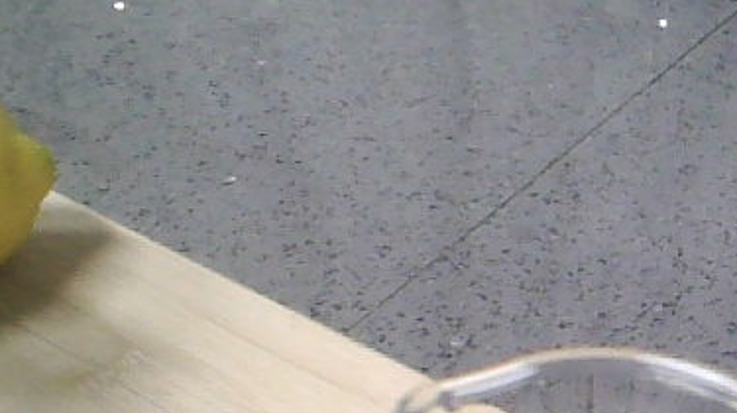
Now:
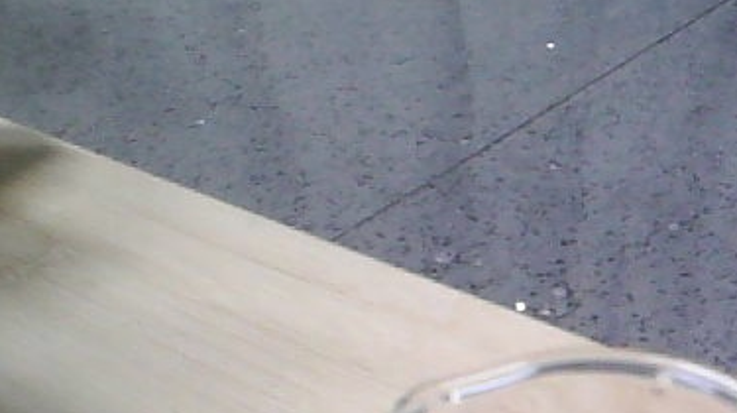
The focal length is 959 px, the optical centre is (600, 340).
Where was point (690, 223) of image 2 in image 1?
[673, 304]
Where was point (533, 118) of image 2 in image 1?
[535, 178]
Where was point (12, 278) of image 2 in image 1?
[95, 383]
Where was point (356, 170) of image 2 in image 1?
[377, 238]
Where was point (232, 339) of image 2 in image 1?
out of view
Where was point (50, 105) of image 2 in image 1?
[91, 155]
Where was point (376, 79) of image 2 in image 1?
[390, 126]
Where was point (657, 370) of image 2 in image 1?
moved
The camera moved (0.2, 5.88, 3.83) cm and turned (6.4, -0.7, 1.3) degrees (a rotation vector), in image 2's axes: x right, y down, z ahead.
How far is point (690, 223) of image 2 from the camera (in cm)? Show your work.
Match in image 1: (673, 304)
Lens distortion: small
Corrected for the turn = (673, 304) rotated by (-6.4, 0.7, -1.3) degrees = (685, 409)
Disparity in y = 409 - 223 = 186 px
Pixels from centre = 409 - 340 = 69 px
Depth = (focal length * move down - pixels from centre * move ahead) / disparity = (959 * 5.88 - 69 * 3.83) / 186 = (5638.92 - 264.27) / 186 = 5374.65 / 186 = 28.9 cm
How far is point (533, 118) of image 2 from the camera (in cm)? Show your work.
Match in image 1: (535, 178)
Lens distortion: small
Corrected for the turn = (535, 178) rotated by (-6.4, 0.7, -1.3) degrees = (545, 288)
Disparity in y = 288 - 118 = 170 px
Pixels from centre = 288 - 340 = -52 px
Depth = (focal length * move down - pixels from centre * move ahead) / disparity = (959 * 5.88 - (-52) * 3.83) / 170 = (5638.92 - (-199.16)) / 170 = 5838.08 / 170 = 34.3 cm
